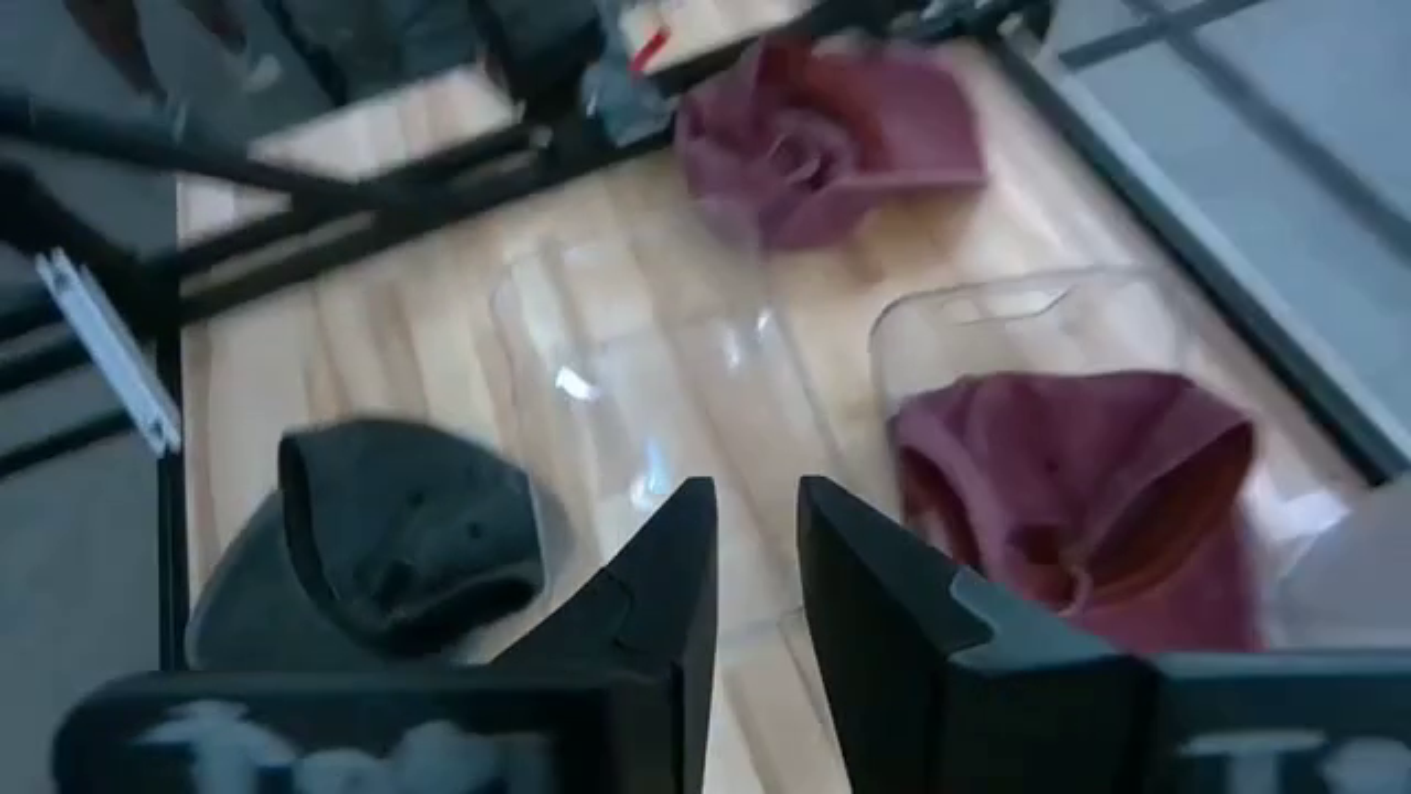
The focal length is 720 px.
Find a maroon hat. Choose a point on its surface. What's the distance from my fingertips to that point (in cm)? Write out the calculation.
Where the fingertips would meet: at (770, 517), depth ≈ 10.9 cm
Maroon hat: at (1074, 473), depth ≈ 40.3 cm
Ahead = object depth − fingertip depth = 40.3 − 10.9 = 29.4 cm
Right of the fingertips ≈ 20.1 cm
Down from the fingertips ≈ 2.5 cm
Total distance = √(ahead² + right² + down²) = √(29.4² + 20.1² + 2.5²) = 35.7 cm
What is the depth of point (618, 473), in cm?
49.7
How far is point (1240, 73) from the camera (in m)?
1.74
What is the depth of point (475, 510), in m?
0.46
